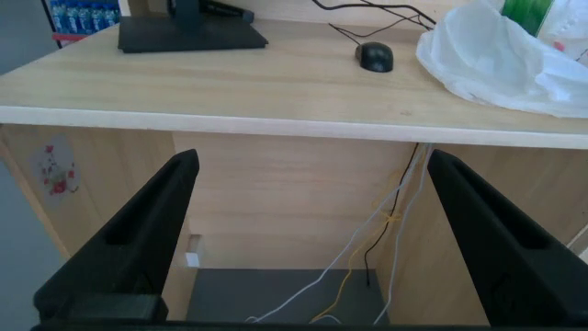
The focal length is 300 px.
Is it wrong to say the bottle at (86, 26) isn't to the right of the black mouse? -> No
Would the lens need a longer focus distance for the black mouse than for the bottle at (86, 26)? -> No
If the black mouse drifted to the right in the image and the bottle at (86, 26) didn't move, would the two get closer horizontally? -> No
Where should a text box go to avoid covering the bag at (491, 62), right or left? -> Left
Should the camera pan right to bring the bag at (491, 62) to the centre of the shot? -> Yes
